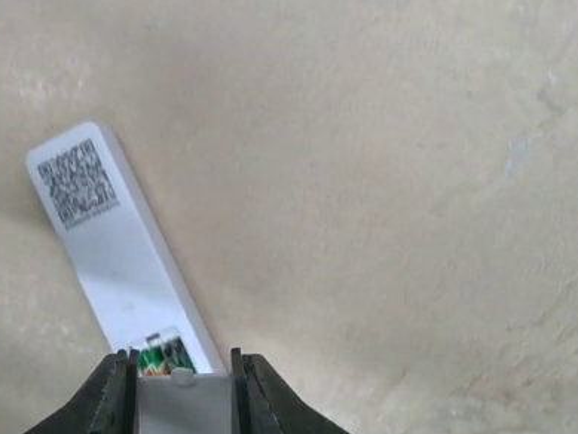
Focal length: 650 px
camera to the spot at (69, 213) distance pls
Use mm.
248 mm
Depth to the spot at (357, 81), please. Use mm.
261 mm
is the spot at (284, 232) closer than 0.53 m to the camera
yes
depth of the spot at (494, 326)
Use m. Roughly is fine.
0.26 m
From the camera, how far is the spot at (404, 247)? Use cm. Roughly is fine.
26 cm
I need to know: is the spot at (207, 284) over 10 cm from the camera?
yes
